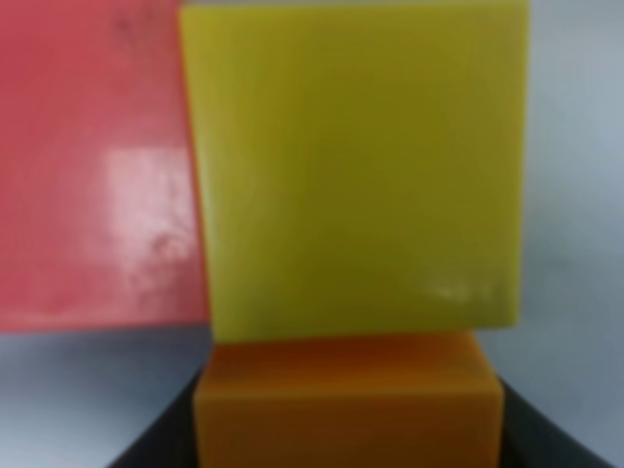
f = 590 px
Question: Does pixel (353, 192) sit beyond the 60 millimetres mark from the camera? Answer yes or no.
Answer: Yes.

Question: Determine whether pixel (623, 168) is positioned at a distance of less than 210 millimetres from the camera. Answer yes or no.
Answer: Yes.

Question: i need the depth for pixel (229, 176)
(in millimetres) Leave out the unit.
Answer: 76

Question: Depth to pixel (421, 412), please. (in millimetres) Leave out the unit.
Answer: 84

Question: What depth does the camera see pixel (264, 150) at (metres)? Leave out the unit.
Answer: 0.076

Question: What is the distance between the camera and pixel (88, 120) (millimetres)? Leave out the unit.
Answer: 81

